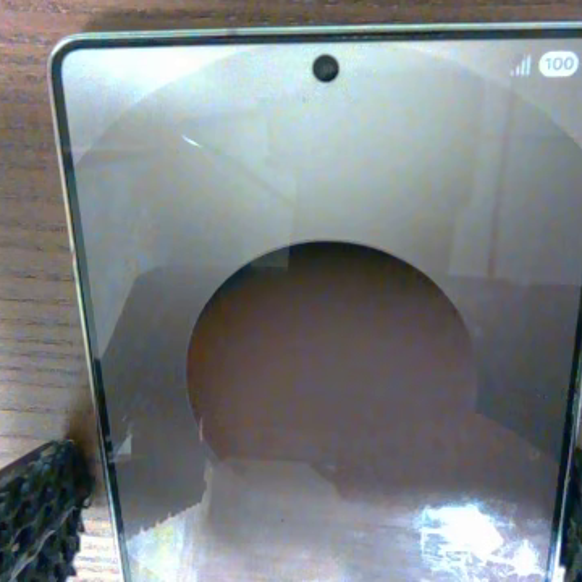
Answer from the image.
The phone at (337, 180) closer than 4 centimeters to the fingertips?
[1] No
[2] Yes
[1] No
